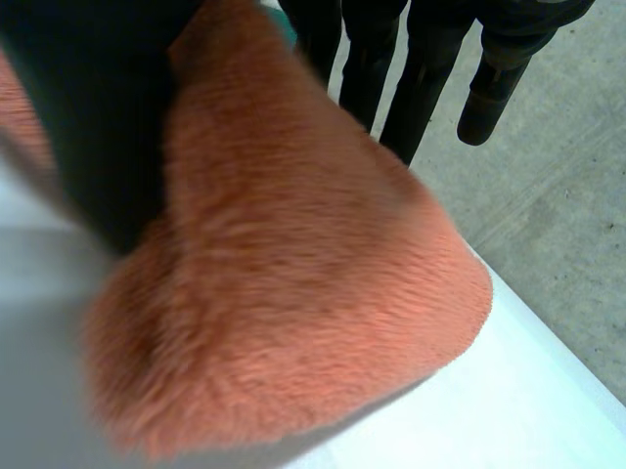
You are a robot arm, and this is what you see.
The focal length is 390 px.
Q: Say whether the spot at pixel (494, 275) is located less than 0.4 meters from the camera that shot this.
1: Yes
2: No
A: 2
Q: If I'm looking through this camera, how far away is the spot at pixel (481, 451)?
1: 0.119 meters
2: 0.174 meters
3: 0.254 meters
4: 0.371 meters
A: 2
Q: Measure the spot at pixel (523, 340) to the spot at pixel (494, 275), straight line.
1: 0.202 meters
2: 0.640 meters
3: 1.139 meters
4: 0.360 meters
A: 1
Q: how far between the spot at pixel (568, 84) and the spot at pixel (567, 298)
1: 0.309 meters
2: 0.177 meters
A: 1
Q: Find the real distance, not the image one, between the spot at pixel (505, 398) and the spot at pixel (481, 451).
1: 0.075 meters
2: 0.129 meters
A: 1
